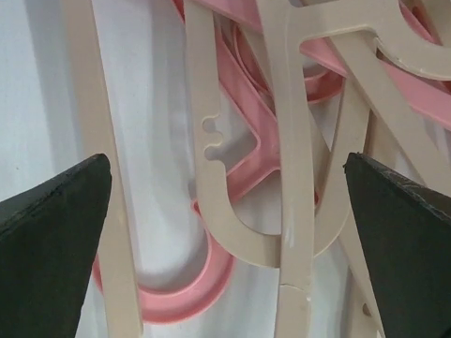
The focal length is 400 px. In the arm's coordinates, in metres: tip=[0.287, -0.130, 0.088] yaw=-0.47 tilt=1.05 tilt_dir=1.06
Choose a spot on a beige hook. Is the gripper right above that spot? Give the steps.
Beige hook: pixel (115, 286)
Where the gripper would land: (220, 168)
Offset right in the image: about -0.051 m
Offset up in the image: about -0.058 m
Image right, in the arm's axes = (cos(yaw), sin(yaw)) = (cos(-0.47), sin(-0.47)) = (0.892, -0.453)
Image up, in the arm's axes = (-sin(yaw), cos(yaw)) = (0.453, 0.892)
Move = offset right * image right + offset up * image up = -0.051 * (0.892, -0.453) + (-0.058) * (0.453, 0.892) = (-0.072, -0.029) m
Goal = tip + move = (0.287, -0.130) + (-0.072, -0.029) = (0.215, -0.159) m
Length of the move = sqrt((-0.072)^2 + (-0.029)^2) = 0.078 m
Lined up (within 0.02 m)? 0.078 >= 0.02, so no
